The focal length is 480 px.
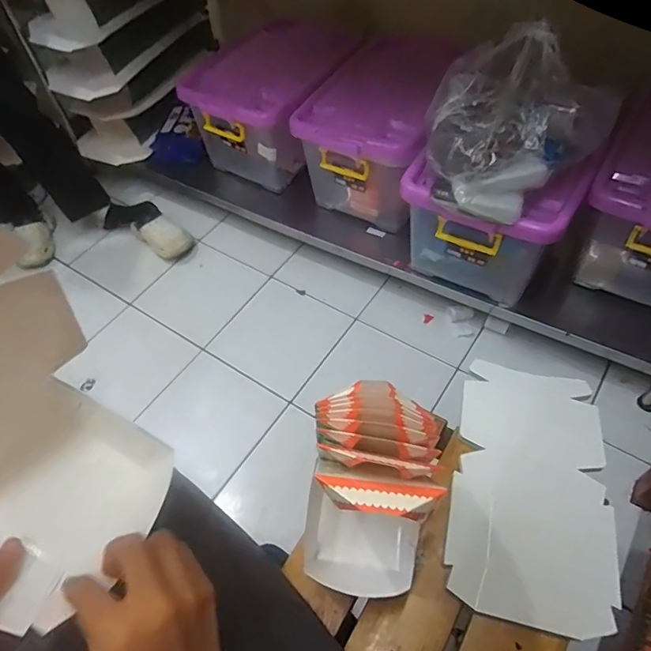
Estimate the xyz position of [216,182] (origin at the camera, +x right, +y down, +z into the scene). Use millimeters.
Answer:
(-334, -441, 1484)

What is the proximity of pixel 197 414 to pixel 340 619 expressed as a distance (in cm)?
74.0

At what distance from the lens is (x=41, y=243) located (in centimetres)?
148.0

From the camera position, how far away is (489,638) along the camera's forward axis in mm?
494

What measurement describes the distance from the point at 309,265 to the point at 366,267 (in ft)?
0.57

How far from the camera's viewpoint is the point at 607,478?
1.06 meters

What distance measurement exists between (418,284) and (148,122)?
1.00 metres

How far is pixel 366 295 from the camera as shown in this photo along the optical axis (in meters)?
1.32

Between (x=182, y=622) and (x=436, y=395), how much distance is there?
90.4cm

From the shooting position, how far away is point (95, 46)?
4.260 feet

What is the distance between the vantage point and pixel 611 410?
113.1 cm

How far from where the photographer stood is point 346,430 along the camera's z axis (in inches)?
16.00

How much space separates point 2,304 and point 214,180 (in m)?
1.28

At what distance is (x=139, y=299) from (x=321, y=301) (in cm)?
52.6

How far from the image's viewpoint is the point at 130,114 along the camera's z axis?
4.967 feet

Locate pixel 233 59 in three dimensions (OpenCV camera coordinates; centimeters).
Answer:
(-26.1, -75.4, 136.8)

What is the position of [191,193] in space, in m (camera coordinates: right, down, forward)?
(-0.432, -0.427, 1.558)

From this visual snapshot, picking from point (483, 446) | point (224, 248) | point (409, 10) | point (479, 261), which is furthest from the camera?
point (224, 248)

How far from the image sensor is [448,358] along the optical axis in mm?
1230

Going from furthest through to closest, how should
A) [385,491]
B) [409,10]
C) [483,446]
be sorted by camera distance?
[409,10] > [483,446] > [385,491]

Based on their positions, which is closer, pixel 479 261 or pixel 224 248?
pixel 479 261

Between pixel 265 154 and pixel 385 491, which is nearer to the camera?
pixel 385 491
